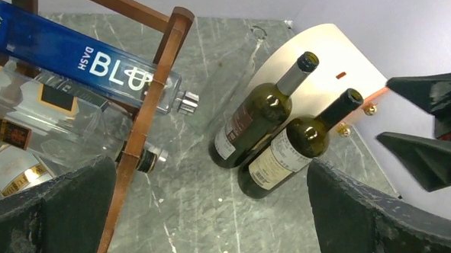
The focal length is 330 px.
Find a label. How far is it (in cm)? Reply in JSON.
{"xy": [279, 161], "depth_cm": 54.0}
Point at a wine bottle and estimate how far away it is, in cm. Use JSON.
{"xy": [299, 143], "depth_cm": 50.7}
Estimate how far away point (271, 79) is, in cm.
61.1
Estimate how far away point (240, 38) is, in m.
0.91
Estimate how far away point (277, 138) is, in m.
0.54
